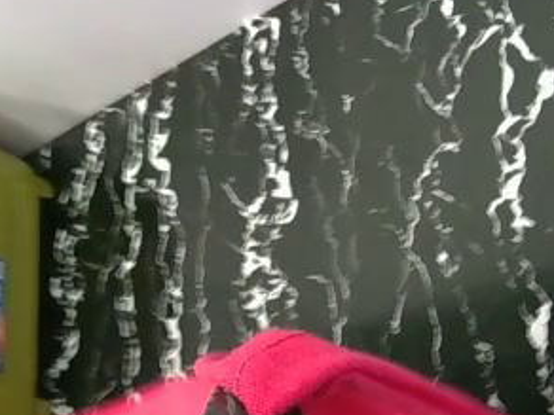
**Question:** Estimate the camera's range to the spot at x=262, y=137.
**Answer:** Roughly 0.659 m.

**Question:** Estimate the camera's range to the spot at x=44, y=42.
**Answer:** Roughly 0.728 m.

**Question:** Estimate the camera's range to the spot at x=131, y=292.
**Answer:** Roughly 0.709 m.

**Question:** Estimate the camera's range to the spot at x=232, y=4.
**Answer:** Roughly 0.699 m.

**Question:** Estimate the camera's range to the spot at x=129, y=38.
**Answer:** Roughly 0.731 m.

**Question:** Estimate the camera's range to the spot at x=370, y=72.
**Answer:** Roughly 0.602 m.

